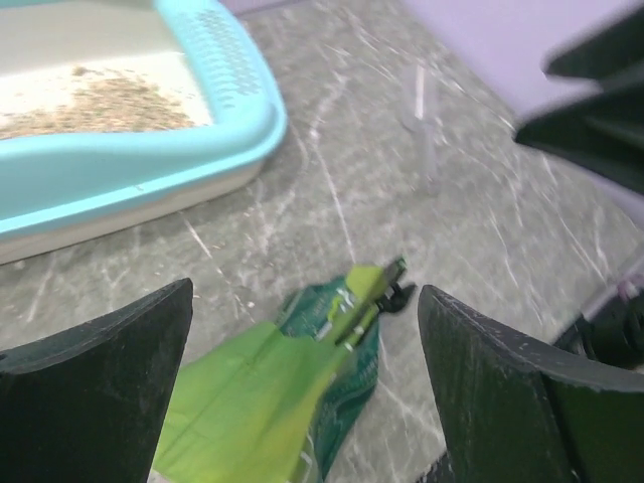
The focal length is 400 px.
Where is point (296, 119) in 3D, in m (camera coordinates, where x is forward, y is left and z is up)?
(0.605, 0.037, 0.192)

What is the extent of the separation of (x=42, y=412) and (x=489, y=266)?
554 mm

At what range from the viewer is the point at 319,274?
49.3cm

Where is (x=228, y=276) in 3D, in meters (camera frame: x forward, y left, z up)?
(0.470, 0.109, -0.038)

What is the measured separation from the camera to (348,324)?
272mm

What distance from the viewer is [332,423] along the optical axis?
324mm

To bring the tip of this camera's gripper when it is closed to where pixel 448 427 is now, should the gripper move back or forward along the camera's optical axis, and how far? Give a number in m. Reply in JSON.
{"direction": "back", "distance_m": 0.036}

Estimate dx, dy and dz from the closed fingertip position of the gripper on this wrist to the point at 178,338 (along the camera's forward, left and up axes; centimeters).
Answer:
(-1.6, 4.2, -1.5)

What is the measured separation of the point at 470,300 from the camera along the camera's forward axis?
51.4 centimetres

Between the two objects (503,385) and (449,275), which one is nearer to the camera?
(503,385)

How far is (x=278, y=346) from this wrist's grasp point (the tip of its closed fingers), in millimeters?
130

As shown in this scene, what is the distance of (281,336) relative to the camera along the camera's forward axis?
0.893 ft

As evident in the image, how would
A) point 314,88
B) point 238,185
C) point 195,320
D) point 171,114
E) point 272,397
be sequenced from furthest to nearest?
point 314,88 → point 171,114 → point 238,185 → point 195,320 → point 272,397

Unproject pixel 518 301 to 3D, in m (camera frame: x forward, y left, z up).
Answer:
(0.527, -0.266, -0.077)

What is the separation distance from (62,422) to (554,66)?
1.070 feet

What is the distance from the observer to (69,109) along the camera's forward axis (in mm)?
531

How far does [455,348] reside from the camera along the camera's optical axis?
108 millimetres

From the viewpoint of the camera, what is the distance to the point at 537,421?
0.219ft

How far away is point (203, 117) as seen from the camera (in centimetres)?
56.5

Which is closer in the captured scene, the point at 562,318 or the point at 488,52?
the point at 562,318

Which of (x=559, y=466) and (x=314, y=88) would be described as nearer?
(x=559, y=466)

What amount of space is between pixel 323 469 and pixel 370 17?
0.771m

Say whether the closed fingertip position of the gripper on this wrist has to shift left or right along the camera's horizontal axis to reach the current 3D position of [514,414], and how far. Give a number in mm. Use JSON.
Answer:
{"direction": "right", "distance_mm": 43}

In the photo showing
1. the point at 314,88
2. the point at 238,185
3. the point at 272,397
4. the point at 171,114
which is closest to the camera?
the point at 272,397

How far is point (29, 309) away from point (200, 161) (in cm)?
24.0

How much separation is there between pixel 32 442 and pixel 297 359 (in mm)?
198

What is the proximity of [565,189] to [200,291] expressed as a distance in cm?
59.0
